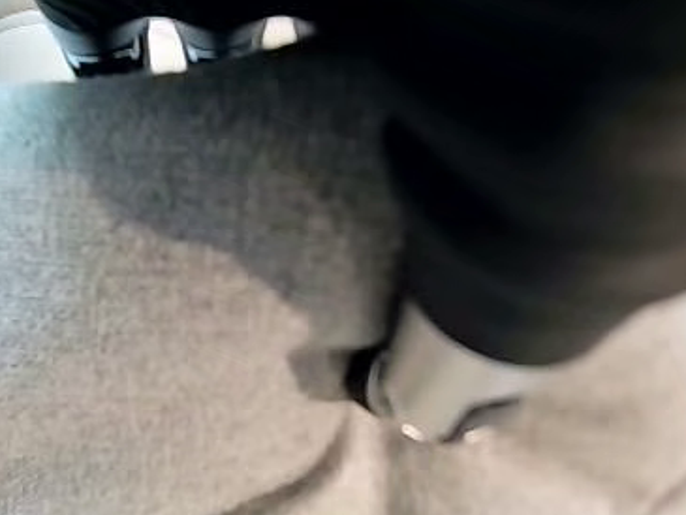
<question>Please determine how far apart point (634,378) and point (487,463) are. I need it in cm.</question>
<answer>around 3.2 cm</answer>
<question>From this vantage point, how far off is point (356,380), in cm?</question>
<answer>around 10.4 cm</answer>
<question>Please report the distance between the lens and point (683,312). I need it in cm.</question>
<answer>around 11.2 cm</answer>
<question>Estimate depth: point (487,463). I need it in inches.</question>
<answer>around 4.3 in</answer>
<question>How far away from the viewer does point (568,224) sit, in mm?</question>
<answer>around 63 mm</answer>
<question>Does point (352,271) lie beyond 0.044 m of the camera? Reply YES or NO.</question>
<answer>YES</answer>
